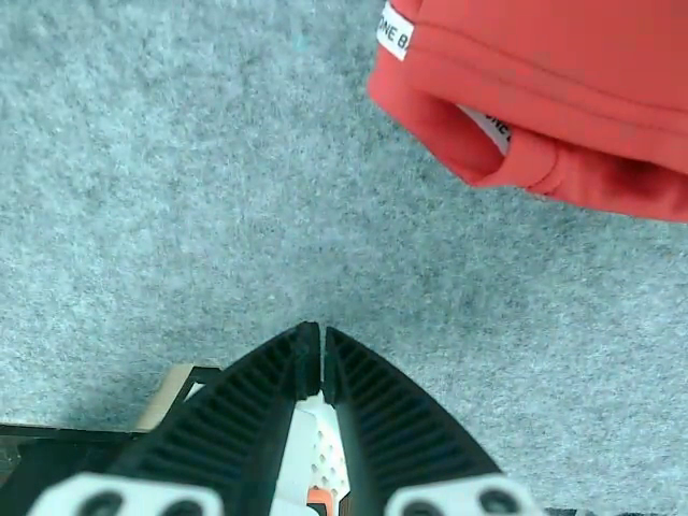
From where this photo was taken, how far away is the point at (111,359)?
around 0.248 metres

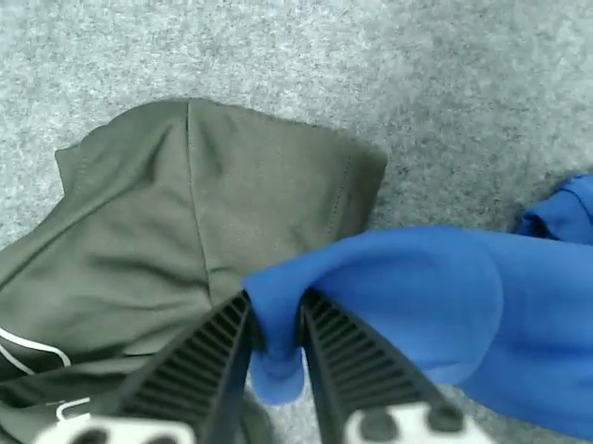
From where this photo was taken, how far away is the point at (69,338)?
around 0.204 metres

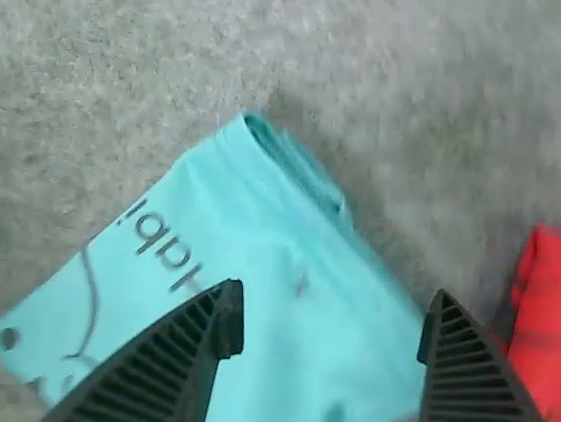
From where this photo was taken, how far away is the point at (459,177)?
around 0.234 metres

